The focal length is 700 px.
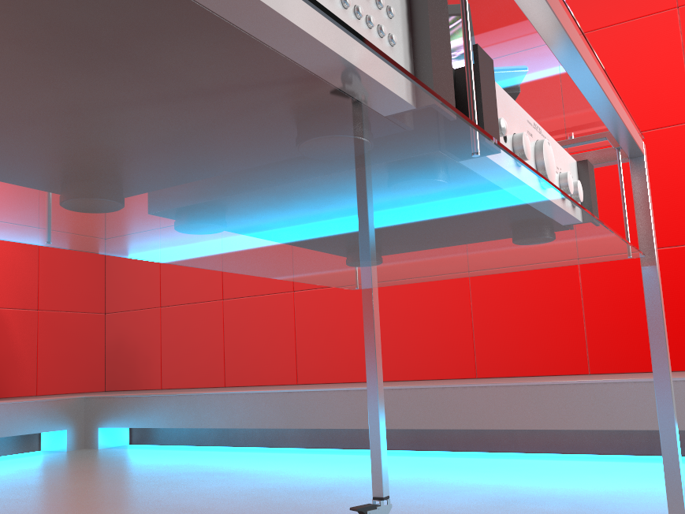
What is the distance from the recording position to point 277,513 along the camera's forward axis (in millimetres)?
1609

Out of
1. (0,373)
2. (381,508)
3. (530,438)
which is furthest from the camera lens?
(0,373)

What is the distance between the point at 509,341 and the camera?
10.3 feet

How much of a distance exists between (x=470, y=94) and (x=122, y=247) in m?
0.46

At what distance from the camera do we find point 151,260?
0.91 m

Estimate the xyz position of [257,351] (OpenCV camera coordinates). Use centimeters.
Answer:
(-47, 53, 387)

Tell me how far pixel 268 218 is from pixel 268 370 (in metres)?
3.21

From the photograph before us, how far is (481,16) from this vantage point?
29.3 inches

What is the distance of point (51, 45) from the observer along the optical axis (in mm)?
317

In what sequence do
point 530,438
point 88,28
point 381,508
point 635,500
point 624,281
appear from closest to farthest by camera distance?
point 88,28, point 381,508, point 635,500, point 530,438, point 624,281

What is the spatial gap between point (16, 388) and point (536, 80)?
381 cm

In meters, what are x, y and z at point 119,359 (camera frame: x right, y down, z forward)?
(-1.42, 0.65, 4.43)

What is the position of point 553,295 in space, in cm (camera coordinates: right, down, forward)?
(93, 17, 307)

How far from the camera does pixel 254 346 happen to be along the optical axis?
3.89m

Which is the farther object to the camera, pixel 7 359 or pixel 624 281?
pixel 7 359

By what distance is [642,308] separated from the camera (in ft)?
9.46

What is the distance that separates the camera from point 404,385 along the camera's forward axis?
2719mm

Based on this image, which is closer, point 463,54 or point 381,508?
point 463,54

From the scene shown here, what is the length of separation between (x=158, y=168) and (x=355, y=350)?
10.2ft

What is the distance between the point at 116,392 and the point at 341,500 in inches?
97.7

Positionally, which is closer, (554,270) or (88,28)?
(88,28)

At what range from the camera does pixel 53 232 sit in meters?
0.71

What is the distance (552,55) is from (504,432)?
1914mm
